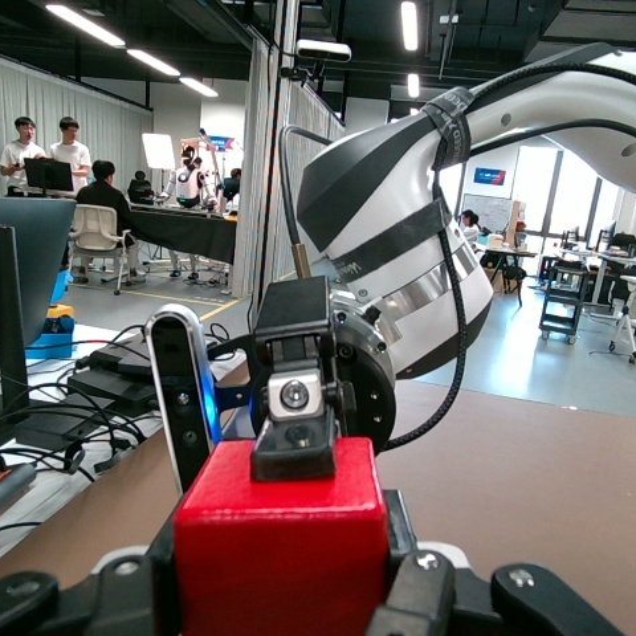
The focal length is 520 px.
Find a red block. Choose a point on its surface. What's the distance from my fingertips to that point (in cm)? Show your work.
Where the fingertips would meet: pixel (292, 517), depth ≈ 16.4 cm
Red block: pixel (284, 557), depth ≈ 12.5 cm
Forward = object depth - fingertip depth = 12.5 - 16.4 = -3.9 cm
Right of the fingertips ≈ 0.0 cm
Down from the fingertips ≈ -0.5 cm
Total distance = √(forward² + right² + down²) = √((-3.9)² + 0.0² + (-0.5)²) = 3.9 cm
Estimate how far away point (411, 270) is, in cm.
36.5
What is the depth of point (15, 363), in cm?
91.0
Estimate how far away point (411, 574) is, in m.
0.111
